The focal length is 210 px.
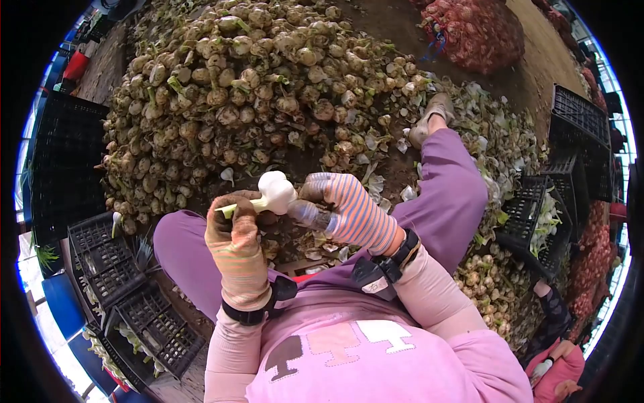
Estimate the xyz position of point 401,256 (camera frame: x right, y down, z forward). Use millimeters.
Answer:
(87, 56, 232)

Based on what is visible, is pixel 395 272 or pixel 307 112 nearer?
pixel 395 272

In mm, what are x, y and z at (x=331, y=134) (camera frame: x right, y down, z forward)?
(8, -210, 548)

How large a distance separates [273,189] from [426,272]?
21.8 centimetres

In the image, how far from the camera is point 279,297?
0.814 ft

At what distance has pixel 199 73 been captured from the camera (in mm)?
316

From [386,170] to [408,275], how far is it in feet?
1.402

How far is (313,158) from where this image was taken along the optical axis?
58.0 centimetres

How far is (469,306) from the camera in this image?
0.229 m

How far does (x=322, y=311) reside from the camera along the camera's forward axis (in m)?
0.275

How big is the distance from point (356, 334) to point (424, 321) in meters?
0.129

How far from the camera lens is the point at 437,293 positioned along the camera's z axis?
236 millimetres

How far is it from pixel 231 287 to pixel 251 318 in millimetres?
50

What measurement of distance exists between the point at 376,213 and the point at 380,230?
1.9 centimetres

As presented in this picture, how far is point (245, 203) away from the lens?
198mm

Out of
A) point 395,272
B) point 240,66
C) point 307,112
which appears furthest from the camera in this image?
point 307,112

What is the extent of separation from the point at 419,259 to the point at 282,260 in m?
0.470

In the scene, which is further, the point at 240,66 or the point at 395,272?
the point at 240,66

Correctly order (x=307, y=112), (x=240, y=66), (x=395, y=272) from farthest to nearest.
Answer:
(x=307, y=112) → (x=240, y=66) → (x=395, y=272)

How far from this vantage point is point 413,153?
1.994 feet

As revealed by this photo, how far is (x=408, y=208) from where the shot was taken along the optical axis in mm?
339

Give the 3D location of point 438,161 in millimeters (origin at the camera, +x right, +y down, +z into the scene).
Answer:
(220, -97, 366)
